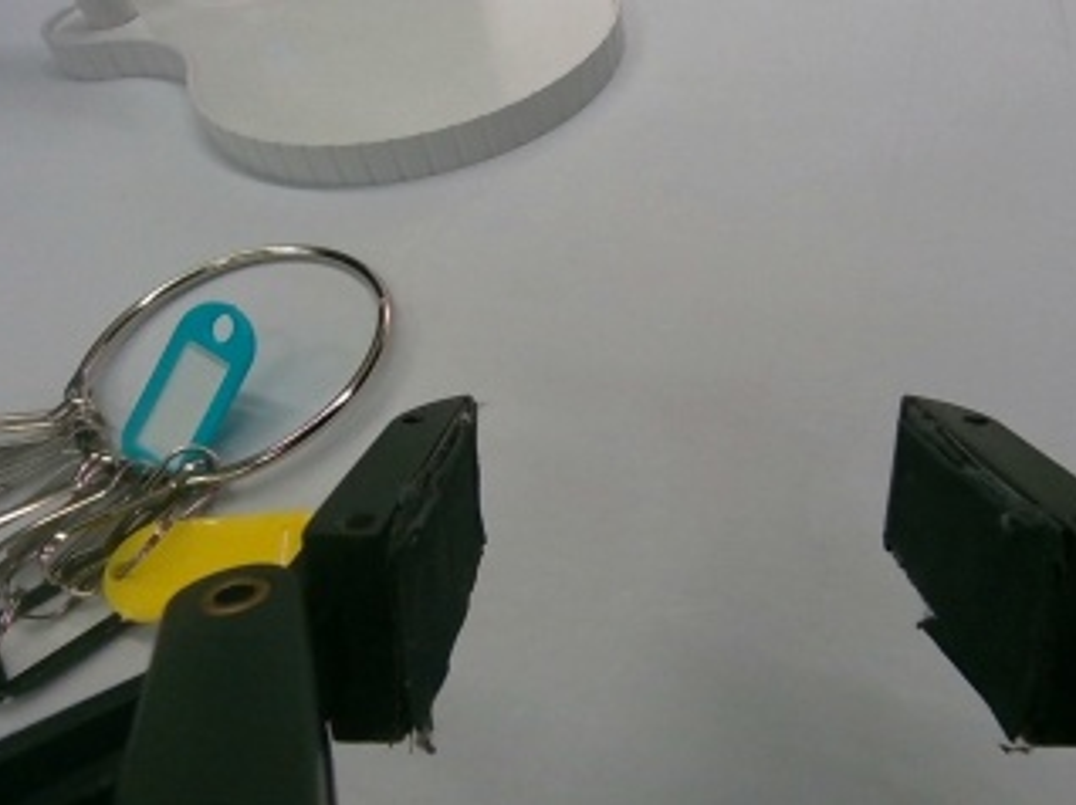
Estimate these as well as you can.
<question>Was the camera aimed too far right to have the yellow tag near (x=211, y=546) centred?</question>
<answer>yes</answer>
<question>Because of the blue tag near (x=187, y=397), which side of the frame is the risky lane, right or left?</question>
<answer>left</answer>
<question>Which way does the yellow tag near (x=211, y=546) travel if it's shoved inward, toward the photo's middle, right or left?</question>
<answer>right</answer>
